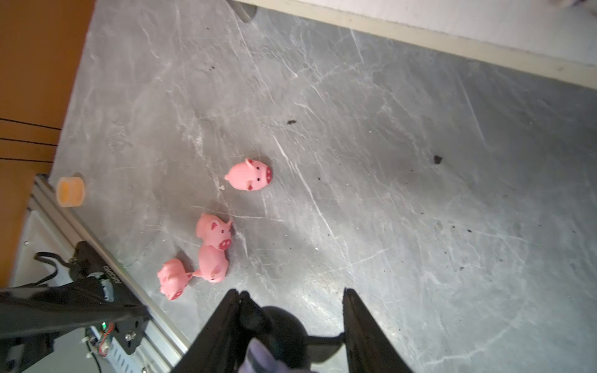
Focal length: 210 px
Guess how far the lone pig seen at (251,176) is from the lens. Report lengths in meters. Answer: Roughly 0.221 meters.
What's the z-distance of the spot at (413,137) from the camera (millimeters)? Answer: The camera is 188 millimeters from the spot at (413,137).
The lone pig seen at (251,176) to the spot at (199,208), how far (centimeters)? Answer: approx 10.7 centimeters
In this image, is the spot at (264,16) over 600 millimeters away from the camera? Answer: no
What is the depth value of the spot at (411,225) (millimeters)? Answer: The depth is 188 millimeters.
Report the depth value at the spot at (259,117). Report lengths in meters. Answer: I'd estimate 0.248 meters.
